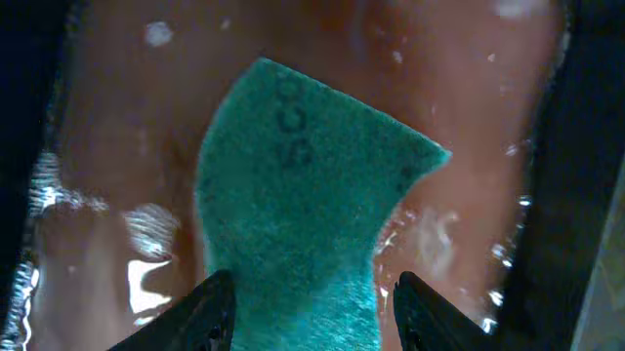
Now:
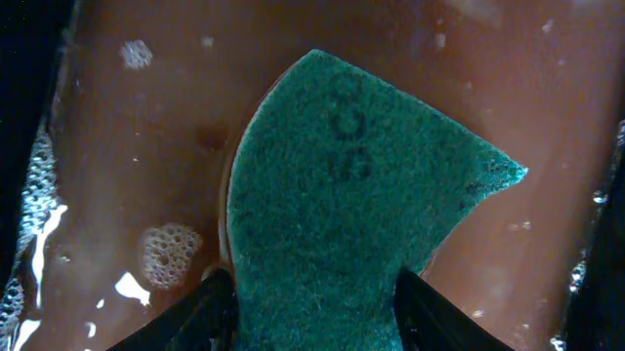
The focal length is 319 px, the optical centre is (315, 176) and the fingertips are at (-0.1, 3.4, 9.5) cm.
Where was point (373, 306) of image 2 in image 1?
[321, 276]
